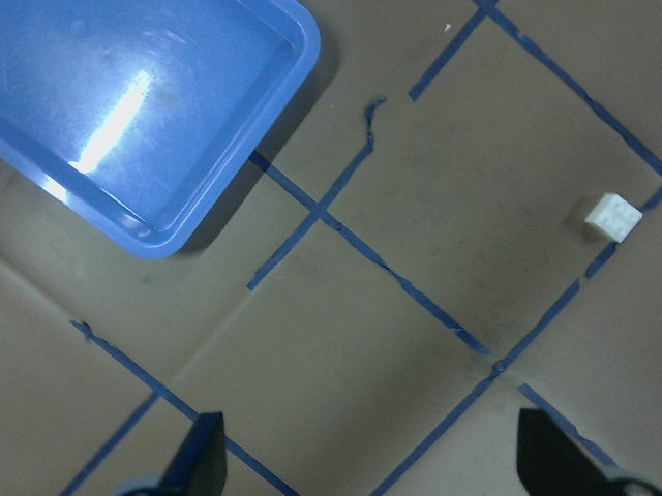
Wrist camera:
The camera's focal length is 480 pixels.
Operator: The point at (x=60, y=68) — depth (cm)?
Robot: 44.4 centimetres
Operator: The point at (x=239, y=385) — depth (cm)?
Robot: 48.1 centimetres
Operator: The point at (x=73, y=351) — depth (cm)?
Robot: 48.0 centimetres
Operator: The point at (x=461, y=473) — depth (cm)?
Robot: 49.0 centimetres
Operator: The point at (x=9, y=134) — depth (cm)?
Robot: 43.8 centimetres
